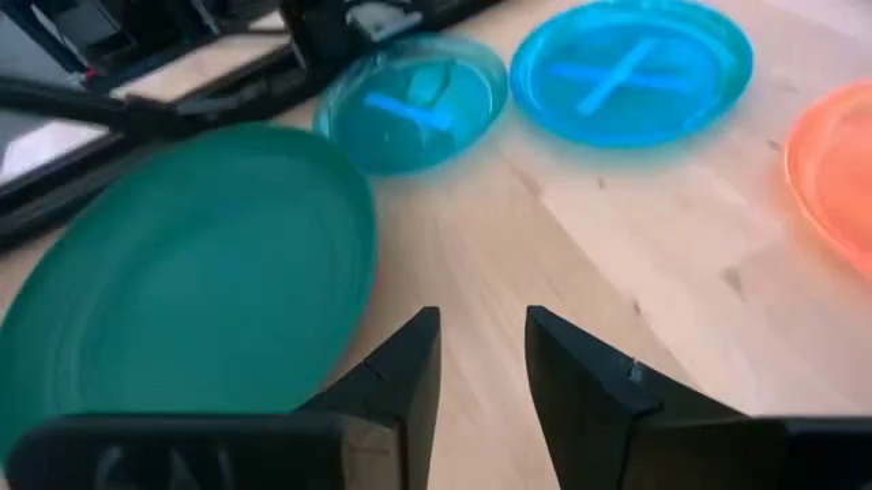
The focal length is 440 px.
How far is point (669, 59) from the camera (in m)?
0.31
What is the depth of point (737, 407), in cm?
19.1
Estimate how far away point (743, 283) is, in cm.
21.9
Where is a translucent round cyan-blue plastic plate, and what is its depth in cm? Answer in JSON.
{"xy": [634, 67], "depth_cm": 31.1}
